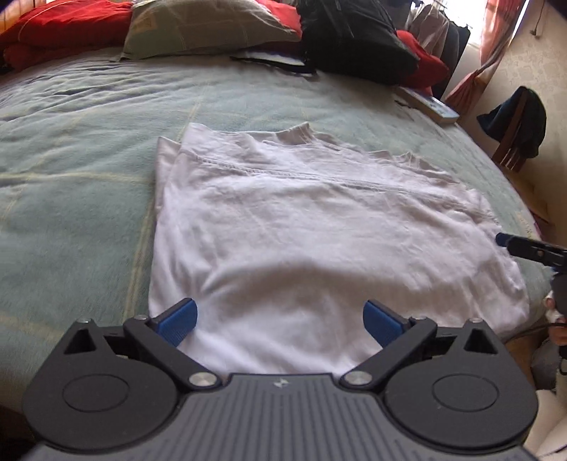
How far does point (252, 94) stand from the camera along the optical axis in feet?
1.267

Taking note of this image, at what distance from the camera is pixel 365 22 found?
499mm

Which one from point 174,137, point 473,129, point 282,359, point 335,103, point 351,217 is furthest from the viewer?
point 473,129

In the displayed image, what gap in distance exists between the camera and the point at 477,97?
143.5cm

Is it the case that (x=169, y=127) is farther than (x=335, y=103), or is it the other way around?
(x=335, y=103)

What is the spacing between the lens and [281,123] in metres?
0.331

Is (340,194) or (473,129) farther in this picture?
(473,129)

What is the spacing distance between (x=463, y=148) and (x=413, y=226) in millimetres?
532

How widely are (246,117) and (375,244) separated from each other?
0.770ft

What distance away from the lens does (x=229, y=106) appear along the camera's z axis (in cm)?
33.7

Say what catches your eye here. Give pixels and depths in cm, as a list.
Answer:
- pillow (209, 28): 46.9 cm
- green bed cover (82, 152): 21.2 cm
- white t-shirt (304, 231): 20.2 cm

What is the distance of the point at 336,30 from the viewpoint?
490mm

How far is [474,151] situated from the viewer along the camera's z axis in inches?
23.76

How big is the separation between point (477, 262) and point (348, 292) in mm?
191

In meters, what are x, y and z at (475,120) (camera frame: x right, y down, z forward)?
(1.509, -0.920, 1.473)

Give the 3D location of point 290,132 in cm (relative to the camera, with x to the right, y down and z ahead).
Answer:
(1.2, -12.9, 30.2)

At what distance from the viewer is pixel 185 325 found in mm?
124

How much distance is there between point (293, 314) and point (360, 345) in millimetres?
52
